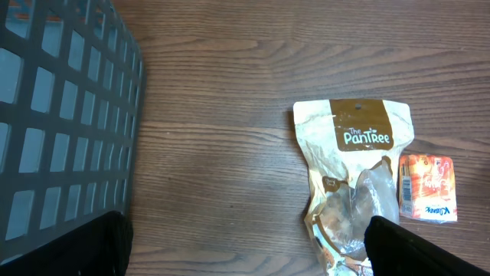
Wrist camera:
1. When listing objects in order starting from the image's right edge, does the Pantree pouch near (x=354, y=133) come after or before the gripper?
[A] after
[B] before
B
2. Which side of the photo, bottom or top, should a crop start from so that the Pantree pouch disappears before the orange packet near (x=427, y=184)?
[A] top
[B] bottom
A
